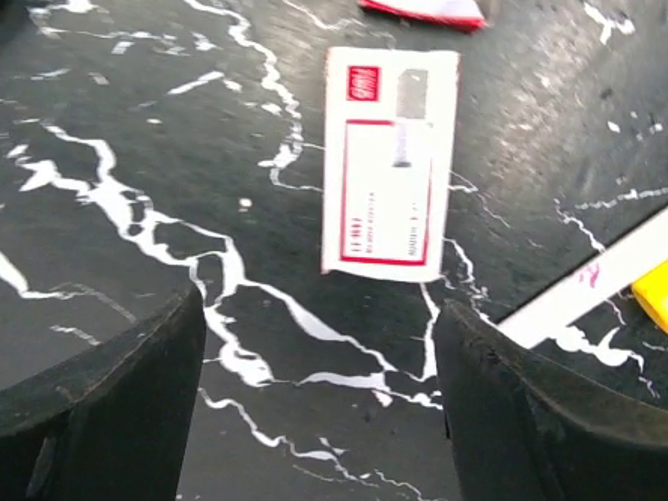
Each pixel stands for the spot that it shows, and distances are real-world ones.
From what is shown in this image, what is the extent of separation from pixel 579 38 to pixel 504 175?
1.82 inches

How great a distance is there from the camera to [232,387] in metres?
0.211

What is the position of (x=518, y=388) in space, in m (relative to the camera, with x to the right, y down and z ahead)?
(0.027, 0.020, 0.088)

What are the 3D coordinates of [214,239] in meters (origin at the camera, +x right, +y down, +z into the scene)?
(-0.040, -0.004, 0.198)

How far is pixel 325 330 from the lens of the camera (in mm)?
204

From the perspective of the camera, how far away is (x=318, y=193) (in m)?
0.193

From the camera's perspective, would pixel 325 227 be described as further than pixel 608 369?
No

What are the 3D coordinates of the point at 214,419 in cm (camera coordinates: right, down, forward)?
(-4.3, 6.1, 21.4)

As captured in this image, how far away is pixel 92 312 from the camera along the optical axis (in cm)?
20.6

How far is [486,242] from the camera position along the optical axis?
0.194 meters

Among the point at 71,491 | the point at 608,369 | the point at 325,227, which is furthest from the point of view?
the point at 608,369

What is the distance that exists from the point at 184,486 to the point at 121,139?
12.9 centimetres

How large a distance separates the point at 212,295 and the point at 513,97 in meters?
0.118

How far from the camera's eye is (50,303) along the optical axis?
20.6cm

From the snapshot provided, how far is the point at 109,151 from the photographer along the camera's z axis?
0.192 metres

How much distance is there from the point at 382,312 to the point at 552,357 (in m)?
0.060

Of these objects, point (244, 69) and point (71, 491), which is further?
point (244, 69)

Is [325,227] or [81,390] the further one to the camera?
[325,227]

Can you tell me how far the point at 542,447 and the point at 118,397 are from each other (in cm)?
6.1

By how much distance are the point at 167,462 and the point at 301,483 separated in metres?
0.112

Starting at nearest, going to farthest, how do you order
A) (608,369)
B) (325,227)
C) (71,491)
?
(71,491), (325,227), (608,369)

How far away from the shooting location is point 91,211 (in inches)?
7.76

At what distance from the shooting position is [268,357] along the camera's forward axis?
207 millimetres
